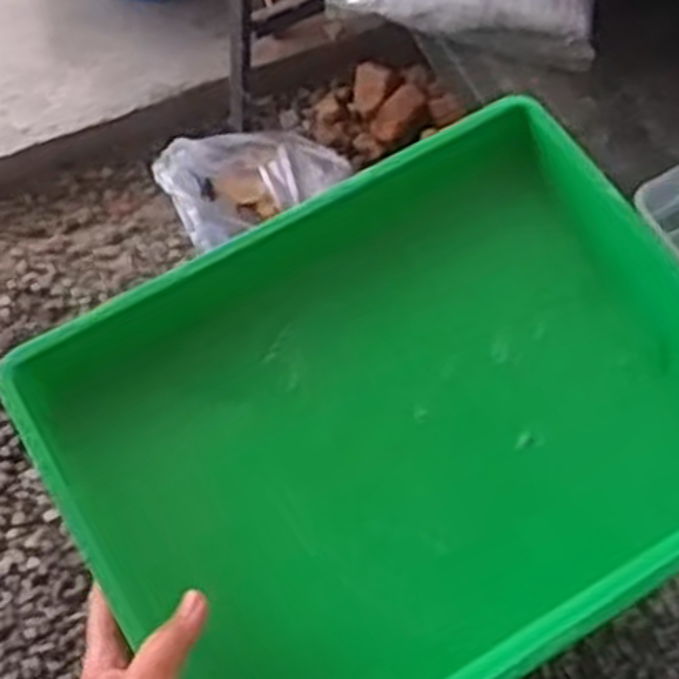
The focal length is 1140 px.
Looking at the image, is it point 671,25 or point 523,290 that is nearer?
point 523,290

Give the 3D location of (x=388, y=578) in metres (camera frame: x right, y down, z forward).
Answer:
(0.030, 0.146, 0.695)

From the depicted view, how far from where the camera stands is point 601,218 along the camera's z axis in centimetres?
71.7

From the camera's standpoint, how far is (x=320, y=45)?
67.10 inches

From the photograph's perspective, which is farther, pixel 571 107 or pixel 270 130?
pixel 270 130

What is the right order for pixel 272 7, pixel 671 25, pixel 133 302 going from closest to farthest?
pixel 133 302, pixel 671 25, pixel 272 7

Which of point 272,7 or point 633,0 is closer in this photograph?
point 633,0

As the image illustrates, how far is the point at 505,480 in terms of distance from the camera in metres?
0.71

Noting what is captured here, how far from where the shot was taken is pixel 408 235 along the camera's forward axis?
2.346 ft

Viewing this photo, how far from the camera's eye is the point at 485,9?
3.290 ft

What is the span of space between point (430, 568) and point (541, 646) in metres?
0.10

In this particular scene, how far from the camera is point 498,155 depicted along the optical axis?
0.74 metres

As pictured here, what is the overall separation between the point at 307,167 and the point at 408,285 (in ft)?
3.16

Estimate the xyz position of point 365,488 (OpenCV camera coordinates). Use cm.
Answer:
(1.6, 9.2, 70.4)

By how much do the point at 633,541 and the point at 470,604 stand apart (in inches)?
4.07

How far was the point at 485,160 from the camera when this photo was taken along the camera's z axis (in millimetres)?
734

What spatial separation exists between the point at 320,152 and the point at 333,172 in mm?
36

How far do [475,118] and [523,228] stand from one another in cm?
8.2

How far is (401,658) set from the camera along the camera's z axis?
685 millimetres

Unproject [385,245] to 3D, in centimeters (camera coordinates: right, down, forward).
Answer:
(2.7, -5.8, 71.5)

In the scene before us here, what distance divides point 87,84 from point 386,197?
3.711ft

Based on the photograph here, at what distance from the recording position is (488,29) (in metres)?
1.00

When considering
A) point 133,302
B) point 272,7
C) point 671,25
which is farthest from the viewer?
point 272,7
